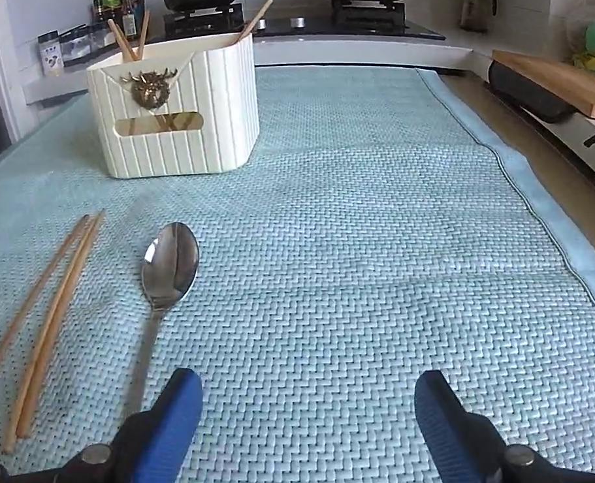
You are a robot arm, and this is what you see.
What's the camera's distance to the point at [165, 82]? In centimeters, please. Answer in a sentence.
It's about 33.5 cm away.
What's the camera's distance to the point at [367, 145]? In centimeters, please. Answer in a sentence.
It's about 42.6 cm away.
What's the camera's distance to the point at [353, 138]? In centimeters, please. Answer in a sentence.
It's about 45.4 cm away.
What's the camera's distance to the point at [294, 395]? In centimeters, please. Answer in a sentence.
It's about 19.3 cm away.
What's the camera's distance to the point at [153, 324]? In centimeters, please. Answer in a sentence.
It's about 23.5 cm away.
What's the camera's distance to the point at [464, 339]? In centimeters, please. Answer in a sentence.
It's about 21.4 cm away.
